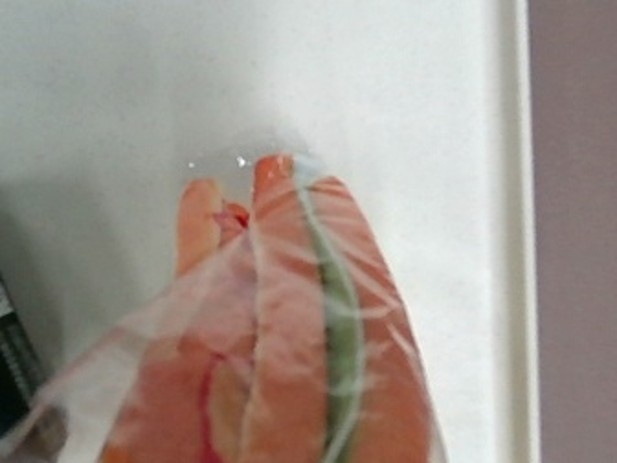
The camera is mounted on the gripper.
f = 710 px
1. Which would the camera see as farther away: the surface at column 15, row 348 or the surface at column 616, row 456?
Looks like the surface at column 616, row 456.
2. How much is the distance from the surface at column 151, row 103 to the surface at column 278, row 230?
The distance is about 8.6 centimetres.
3. What's the range from the camera to the surface at column 399, row 346?
I'd estimate 11.1 centimetres.
4. As seen in the photo, which lies farther from the camera: the surface at column 151, row 103 or the surface at column 278, row 230?
The farther one is the surface at column 151, row 103.
5. what's the real distance the surface at column 28, row 451 to the surface at column 616, row 456
About 17.7 centimetres, straight-line.
6. Ranking the surface at column 28, row 451 and the surface at column 465, row 142 by distance from the camera, which comes out farther?
The surface at column 465, row 142, it's more distant.
7. Could you tell me how far apart the surface at column 399, row 346 and the surface at column 15, row 348 really are?
~11.5 centimetres
